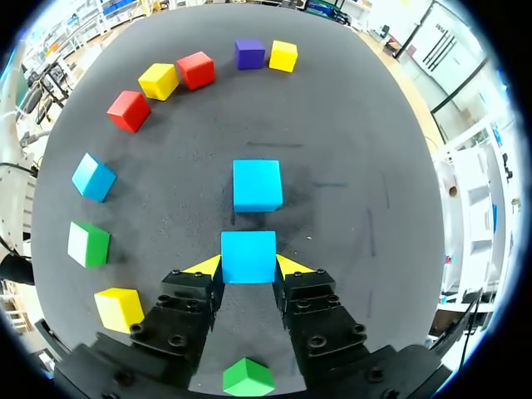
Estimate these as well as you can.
Determine whether the blue cube is narrower than 0.01 meters. Answer yes or no. Answer: no
What's the distance to the blue cube from the camera position? A rough figure will do. Tell me briefly. Answer: Around 0.09 meters.
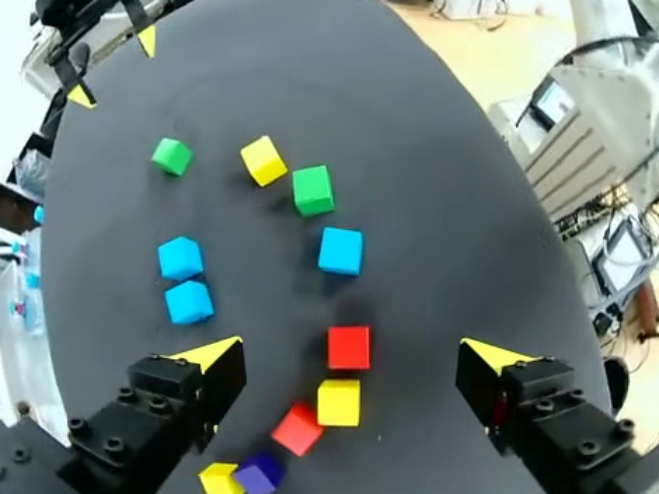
Determine whether the red cube @ <349, 348> is narrower than 0.07 meters. Answer yes or no. Answer: yes
What's the distance to the yellow cube @ <338, 402> from the camera position? A rough figure will do. Tell me briefly. Answer: Around 0.19 meters.
